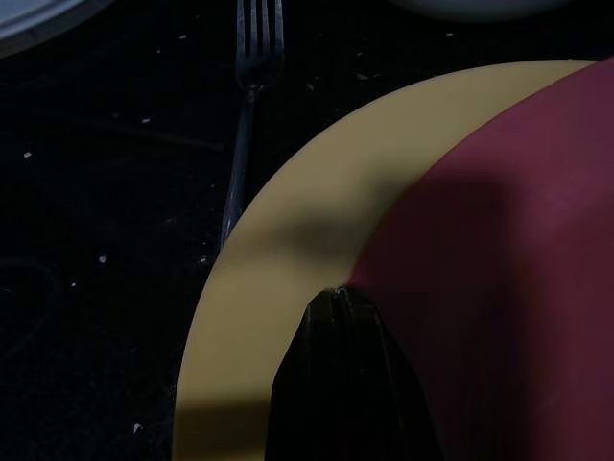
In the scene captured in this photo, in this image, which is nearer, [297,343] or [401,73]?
[297,343]

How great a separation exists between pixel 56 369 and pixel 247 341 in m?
0.08

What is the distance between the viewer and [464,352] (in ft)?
0.31

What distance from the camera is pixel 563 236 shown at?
97 millimetres

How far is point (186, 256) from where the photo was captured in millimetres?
141

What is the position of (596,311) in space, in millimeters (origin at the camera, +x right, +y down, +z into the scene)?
(74, 22, 100)

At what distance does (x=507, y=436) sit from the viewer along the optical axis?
8.5 centimetres

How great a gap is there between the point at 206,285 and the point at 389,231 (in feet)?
0.16

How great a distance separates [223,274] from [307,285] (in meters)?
0.02

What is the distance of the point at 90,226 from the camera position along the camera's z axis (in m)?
0.15

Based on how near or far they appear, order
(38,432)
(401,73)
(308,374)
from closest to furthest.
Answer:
(308,374) < (38,432) < (401,73)

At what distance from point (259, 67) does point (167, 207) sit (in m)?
0.07

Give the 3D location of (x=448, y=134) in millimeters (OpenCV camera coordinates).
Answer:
(39, -26, 109)

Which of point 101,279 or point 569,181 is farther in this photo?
point 101,279

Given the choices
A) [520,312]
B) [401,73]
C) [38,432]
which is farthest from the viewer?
[401,73]

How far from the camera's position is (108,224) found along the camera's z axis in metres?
0.15

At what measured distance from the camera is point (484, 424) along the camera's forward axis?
0.09 metres

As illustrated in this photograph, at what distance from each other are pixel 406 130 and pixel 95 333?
0.12m

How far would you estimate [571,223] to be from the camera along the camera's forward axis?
0.10 m

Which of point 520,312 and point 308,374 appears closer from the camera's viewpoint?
point 308,374

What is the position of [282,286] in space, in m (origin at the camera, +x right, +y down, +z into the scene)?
(-0.007, 0.015, 0.100)

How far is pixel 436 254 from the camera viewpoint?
0.327 feet

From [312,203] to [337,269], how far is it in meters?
0.02
